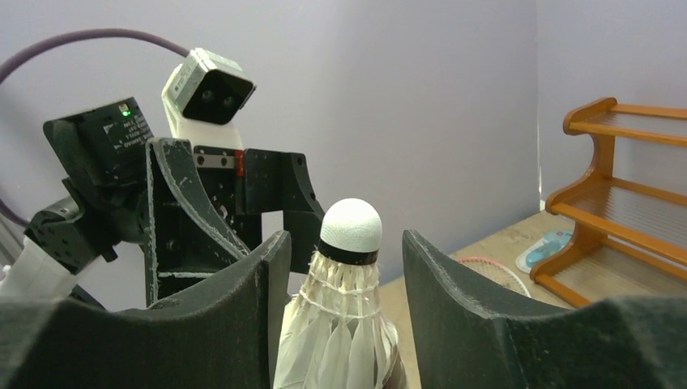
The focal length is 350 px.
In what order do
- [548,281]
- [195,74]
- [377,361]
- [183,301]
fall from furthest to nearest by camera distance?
[548,281], [195,74], [377,361], [183,301]

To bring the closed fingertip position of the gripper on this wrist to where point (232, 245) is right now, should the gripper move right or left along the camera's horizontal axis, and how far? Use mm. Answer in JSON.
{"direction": "left", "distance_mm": 61}

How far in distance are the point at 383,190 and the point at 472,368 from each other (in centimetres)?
69.0

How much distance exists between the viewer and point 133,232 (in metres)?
0.27

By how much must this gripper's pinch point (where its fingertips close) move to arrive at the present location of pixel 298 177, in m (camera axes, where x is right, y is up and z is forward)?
(-0.040, 0.034, 0.137)

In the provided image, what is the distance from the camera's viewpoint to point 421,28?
66.1 centimetres

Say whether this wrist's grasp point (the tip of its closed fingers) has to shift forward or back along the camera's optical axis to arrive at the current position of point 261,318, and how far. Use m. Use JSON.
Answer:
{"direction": "back", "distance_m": 0.052}

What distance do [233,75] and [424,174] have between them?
1.941 ft

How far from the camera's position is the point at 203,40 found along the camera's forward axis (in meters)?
0.56

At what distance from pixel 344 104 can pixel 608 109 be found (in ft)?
1.47

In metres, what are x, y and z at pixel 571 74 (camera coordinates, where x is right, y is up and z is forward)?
(0.440, 0.249, 0.691)

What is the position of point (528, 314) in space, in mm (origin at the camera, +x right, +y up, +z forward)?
(32, -20, 62)

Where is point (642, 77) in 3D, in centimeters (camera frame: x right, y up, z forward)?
(48.1, 20.2, 57.3)

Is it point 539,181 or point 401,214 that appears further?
point 539,181

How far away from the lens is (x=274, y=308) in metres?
0.11

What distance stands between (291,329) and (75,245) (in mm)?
250

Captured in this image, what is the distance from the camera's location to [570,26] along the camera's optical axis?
2.161 feet

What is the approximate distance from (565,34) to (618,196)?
325 mm

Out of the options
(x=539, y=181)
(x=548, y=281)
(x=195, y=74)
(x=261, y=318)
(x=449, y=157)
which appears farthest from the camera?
(x=539, y=181)

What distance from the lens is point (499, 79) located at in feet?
2.46

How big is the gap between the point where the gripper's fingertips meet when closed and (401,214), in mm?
649

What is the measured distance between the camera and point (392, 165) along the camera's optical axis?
2.429ft

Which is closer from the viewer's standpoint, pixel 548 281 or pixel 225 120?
pixel 225 120

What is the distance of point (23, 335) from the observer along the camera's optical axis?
3.2 centimetres

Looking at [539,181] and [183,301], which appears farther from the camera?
[539,181]

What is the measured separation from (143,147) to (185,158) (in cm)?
9.0

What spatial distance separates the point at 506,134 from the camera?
805mm
